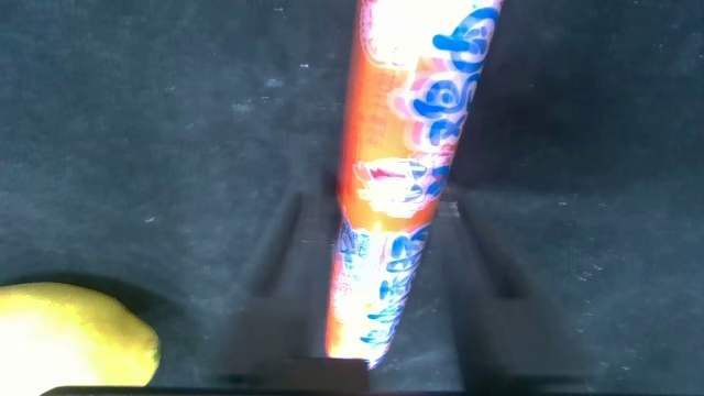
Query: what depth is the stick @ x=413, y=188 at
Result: About 9.5 cm
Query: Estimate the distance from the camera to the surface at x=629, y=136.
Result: About 11.4 cm
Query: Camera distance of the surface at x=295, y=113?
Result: About 10.5 cm
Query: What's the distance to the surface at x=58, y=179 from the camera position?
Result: About 11.5 cm
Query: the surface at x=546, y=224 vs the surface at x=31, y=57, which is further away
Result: The surface at x=546, y=224
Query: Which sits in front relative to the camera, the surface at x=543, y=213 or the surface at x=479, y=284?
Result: The surface at x=479, y=284
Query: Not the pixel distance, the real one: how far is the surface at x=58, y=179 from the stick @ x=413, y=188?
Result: About 11.3 cm
